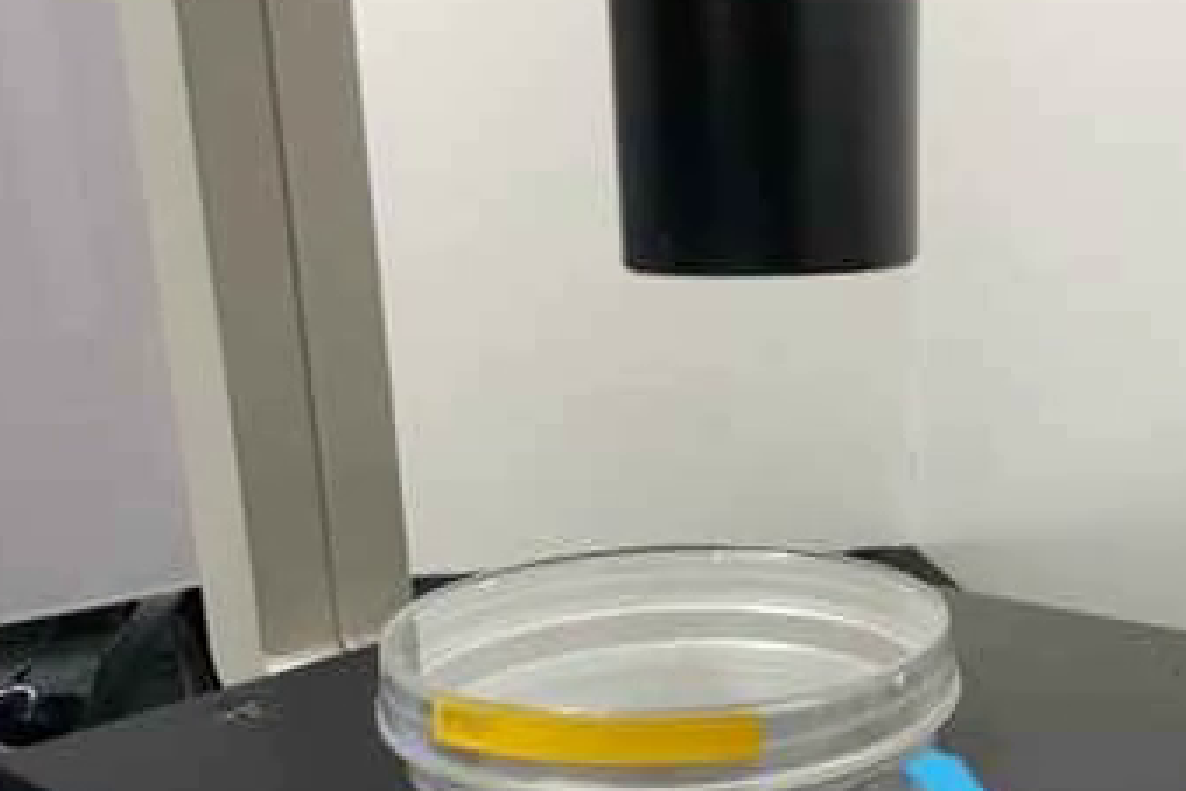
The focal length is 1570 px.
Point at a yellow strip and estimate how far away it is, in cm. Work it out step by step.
Position in the image: (603, 736)
Edge pixels: (428, 726), (764, 743)
Apparent size = sqrt((764 - 428)^2 + (743 - 726)^2) = 336 px
True size: about 4.7 cm
Depth = focal length * true size / apparent size = 1570 * 4.7 / 336 = 22.0 cm
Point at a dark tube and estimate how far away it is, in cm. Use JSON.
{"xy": [760, 64], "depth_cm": 21.1}
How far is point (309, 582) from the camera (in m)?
0.328
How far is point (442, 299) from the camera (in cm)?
73.9
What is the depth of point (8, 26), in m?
0.365
